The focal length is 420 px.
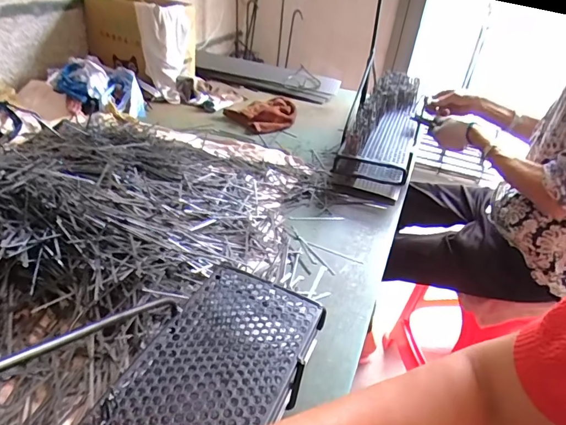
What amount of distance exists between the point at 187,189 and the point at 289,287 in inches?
11.59

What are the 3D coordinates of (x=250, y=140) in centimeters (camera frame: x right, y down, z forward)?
(-8.5, -19.2, 111.0)

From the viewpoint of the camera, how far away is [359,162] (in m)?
0.87

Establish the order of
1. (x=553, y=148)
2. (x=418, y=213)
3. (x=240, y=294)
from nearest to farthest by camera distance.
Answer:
(x=240, y=294), (x=553, y=148), (x=418, y=213)

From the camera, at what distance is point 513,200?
882mm

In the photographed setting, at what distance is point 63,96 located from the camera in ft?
3.59

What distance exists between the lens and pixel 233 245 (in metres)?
0.71

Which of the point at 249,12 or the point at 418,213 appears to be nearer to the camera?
the point at 418,213

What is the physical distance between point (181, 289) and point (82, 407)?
0.19 m

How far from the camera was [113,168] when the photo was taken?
711mm

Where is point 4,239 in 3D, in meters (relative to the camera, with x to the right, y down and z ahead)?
(-0.357, 0.034, 0.535)

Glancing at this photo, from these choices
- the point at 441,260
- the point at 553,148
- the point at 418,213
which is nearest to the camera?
the point at 553,148

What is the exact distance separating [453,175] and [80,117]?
2.16 m

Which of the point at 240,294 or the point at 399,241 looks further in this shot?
the point at 399,241

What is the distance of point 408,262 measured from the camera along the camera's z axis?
2.942 ft

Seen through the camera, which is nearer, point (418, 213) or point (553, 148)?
point (553, 148)

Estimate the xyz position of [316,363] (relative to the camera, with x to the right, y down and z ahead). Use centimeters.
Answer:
(4.3, 19.4, 54.0)

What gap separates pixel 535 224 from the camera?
2.704 feet

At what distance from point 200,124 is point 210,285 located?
2.498ft

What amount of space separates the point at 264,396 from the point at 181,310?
13.5cm

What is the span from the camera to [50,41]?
122.8cm

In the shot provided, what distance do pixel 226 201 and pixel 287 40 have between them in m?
1.85

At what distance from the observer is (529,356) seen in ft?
0.93
